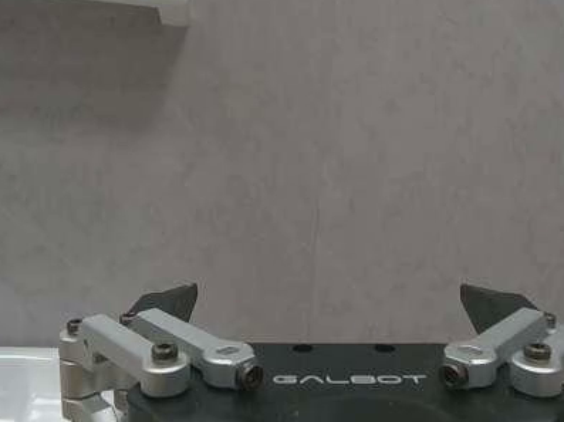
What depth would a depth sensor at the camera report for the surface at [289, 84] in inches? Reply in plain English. Measured from the camera, the surface at [289, 84] is 24.6in away.
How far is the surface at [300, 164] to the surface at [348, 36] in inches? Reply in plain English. The 3D distance between the surface at [300, 164] and the surface at [348, 36] comes to 6.3in.
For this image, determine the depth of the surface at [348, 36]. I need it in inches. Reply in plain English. The camera sees the surface at [348, 36] at a depth of 24.6in.
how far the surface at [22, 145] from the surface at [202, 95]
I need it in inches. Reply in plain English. The estimated distance from the surface at [202, 95] to the surface at [22, 145] is 7.8in.
